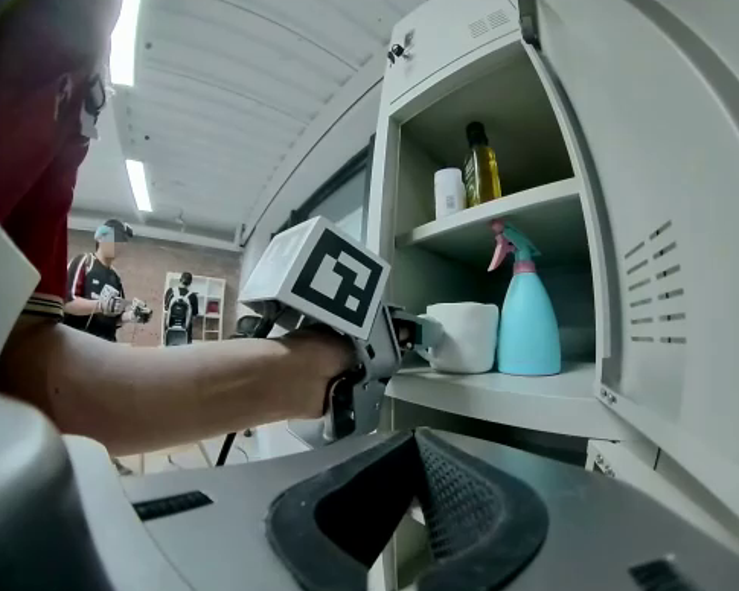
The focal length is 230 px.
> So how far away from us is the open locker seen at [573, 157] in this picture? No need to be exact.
13 cm
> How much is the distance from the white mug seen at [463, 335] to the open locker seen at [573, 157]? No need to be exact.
22 cm
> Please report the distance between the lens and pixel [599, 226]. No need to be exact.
12 cm
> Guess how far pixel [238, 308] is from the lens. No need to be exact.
404 cm
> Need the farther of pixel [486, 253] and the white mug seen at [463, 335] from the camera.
pixel [486, 253]
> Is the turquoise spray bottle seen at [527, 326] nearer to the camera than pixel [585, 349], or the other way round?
the turquoise spray bottle seen at [527, 326]
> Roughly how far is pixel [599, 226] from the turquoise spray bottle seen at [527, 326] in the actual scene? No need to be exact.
15 cm
